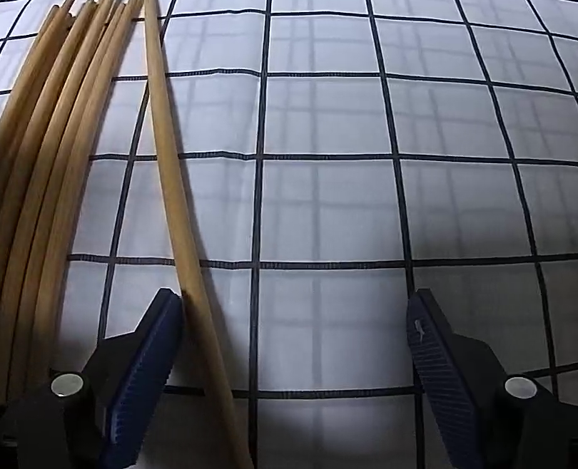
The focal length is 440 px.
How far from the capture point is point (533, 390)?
0.07 meters

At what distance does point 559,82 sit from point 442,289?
121mm

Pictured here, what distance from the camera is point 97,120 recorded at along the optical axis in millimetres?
155

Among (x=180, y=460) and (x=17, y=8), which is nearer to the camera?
(x=180, y=460)

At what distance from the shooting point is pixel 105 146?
15.1 centimetres

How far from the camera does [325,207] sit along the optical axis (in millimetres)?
141

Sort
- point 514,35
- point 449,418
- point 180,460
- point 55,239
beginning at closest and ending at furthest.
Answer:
point 449,418 < point 180,460 < point 55,239 < point 514,35

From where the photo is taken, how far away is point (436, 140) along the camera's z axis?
15.2 centimetres

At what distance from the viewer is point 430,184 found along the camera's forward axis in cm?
14.5

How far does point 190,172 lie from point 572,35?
205 mm

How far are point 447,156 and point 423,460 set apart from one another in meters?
0.10

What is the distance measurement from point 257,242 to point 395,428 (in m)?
0.07

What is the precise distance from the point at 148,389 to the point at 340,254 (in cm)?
7.1

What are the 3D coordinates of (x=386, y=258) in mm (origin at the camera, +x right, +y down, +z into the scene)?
(30, 8, 134)

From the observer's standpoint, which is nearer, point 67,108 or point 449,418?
point 449,418

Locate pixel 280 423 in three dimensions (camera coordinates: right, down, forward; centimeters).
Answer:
(-0.3, 5.3, 11.5)

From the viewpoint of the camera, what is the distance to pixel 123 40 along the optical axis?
17.1 centimetres

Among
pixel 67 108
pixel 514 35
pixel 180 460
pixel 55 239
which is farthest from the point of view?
pixel 514 35

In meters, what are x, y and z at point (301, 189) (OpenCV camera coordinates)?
(0.004, -0.015, 0.144)

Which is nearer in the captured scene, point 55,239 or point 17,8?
point 55,239

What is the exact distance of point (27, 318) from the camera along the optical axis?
0.402 ft

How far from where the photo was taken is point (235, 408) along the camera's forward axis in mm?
117

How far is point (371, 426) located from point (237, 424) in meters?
0.04
